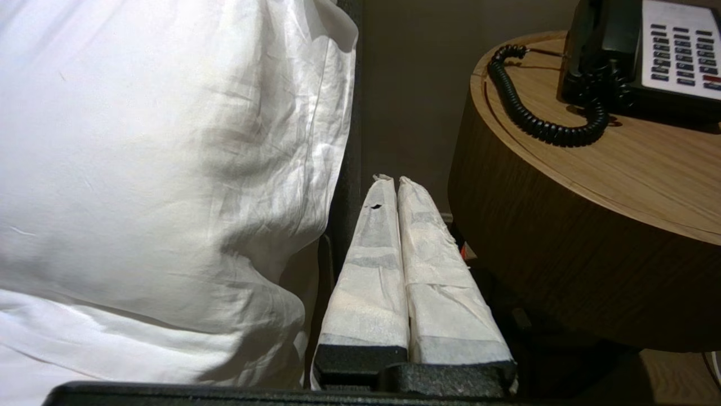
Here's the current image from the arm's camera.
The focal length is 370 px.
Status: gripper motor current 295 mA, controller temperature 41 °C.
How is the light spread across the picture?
The light is uneven, with the white bedding brightly lit and the floor area under the round table in deep shadow.
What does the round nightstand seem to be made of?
Wood or wood veneer
Would you say pixel [216, 53] is behind pixel [113, 93], depth-wise, from the camera's view?
yes
Distance from camera to pixel [280, 244]: does it exceed 50 centimetres?
no
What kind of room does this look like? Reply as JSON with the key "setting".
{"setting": "bedroom, possibly a hotel room"}
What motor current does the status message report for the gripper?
The status message reports a gripper motor current of 295 mA.
Please report the distance between the lens and the spot at [158, 168]. I need it in centimeters.
22.9
